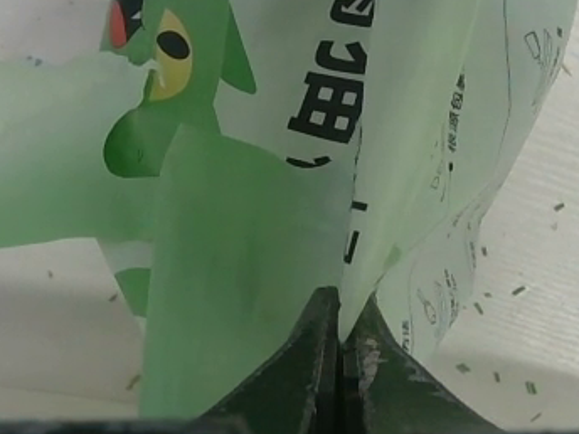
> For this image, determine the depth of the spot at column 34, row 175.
330 millimetres
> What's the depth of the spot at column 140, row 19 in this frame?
205 millimetres
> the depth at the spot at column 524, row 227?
299 millimetres
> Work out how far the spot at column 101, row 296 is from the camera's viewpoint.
344 millimetres
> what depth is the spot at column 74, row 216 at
333 millimetres
